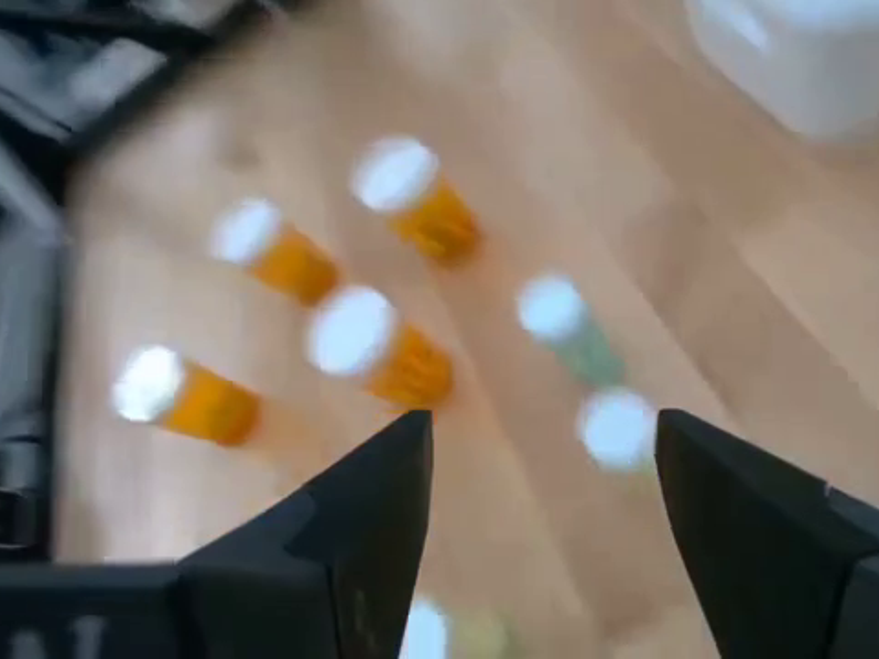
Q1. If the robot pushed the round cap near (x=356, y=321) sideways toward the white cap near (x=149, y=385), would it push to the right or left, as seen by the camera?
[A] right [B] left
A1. B

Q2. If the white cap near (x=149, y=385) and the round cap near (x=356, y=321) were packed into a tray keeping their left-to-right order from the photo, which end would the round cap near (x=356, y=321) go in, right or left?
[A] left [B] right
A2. B

